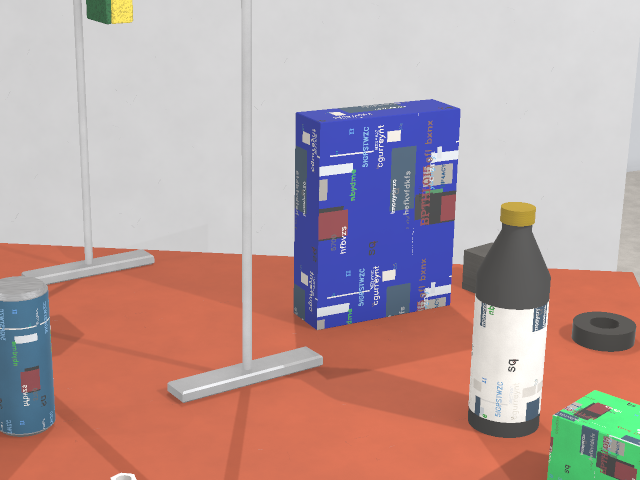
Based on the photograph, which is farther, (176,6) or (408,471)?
(176,6)

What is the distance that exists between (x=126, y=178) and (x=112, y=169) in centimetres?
2.3

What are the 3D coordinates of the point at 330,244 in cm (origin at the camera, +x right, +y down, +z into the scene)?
(1.1, 0.5, 128.8)

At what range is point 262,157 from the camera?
1700mm

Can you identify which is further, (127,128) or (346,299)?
(127,128)

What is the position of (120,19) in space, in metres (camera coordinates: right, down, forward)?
(-0.217, -0.240, 1.324)

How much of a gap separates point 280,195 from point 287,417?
64.2 cm

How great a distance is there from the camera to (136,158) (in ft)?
5.636

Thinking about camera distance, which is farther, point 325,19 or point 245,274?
point 325,19

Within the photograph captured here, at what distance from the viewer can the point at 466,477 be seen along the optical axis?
1.015 meters

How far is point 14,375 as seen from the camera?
1.047 meters

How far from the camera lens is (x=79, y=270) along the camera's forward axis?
1450mm

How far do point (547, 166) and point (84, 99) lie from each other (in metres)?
0.643

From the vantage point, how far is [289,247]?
173.8 centimetres

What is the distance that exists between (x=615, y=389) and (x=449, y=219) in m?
0.280

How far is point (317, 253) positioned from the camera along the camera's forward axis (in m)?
1.286

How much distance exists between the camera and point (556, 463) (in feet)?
3.219
